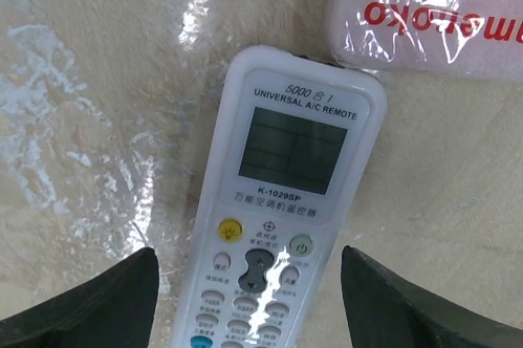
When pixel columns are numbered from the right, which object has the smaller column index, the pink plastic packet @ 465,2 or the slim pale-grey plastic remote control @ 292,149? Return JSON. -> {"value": "the pink plastic packet"}
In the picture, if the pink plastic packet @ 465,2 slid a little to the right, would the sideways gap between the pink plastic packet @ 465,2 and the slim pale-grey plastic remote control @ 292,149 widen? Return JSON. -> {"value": "yes"}
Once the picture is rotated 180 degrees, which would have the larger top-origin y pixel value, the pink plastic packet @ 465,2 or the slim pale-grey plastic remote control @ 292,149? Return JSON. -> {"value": "the pink plastic packet"}
